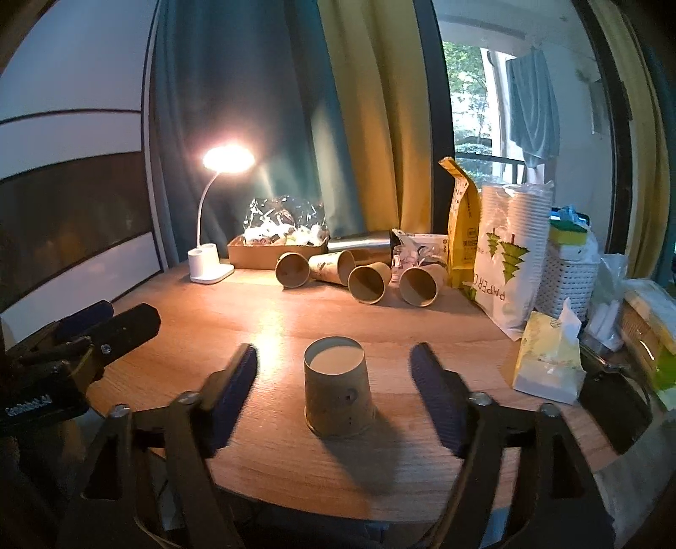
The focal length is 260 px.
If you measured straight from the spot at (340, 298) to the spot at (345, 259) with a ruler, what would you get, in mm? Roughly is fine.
87 mm
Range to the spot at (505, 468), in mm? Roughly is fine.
147 mm
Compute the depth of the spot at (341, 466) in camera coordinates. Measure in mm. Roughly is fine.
187 mm
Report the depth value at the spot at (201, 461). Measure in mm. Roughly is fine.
47 mm
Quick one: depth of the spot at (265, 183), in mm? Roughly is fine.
661 mm
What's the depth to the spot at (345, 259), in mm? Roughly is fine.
531 mm
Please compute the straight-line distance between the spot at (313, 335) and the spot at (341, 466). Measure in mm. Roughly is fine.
217 mm
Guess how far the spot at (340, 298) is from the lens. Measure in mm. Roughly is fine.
490 mm
